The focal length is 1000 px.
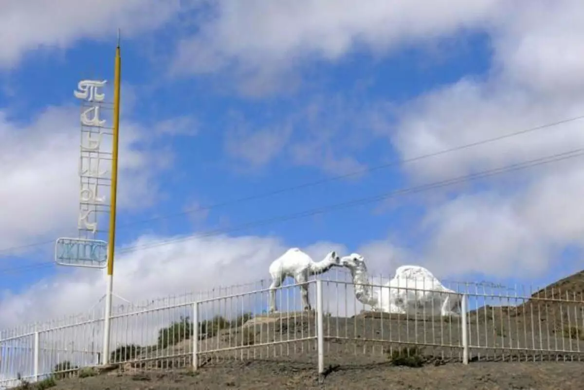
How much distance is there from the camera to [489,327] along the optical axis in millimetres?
22594

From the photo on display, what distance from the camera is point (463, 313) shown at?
1916 cm

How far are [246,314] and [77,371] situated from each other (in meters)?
4.50

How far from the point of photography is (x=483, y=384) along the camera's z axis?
56.5 ft

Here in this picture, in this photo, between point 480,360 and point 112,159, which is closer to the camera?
point 480,360

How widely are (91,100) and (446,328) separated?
10469 millimetres

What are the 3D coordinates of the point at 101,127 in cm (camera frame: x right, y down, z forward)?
(-464, -166, 2445)

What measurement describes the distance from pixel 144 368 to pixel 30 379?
4.38m

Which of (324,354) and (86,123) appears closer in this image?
(324,354)

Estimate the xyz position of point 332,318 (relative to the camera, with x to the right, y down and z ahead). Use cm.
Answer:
(75, 229, 1859)

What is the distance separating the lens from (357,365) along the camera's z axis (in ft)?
58.1

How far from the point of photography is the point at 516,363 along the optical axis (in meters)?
19.4

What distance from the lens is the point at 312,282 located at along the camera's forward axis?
58.1 ft

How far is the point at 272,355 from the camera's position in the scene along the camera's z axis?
1841 centimetres

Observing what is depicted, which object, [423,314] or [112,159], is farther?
[112,159]

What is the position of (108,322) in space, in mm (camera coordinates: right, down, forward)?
(-3984, 2760, 21719)

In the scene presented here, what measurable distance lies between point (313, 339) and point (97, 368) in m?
5.77

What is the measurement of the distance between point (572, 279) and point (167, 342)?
66.6ft

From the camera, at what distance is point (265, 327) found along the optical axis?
19.7 metres

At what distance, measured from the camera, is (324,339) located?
17.7 metres

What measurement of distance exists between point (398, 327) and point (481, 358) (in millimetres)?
1679
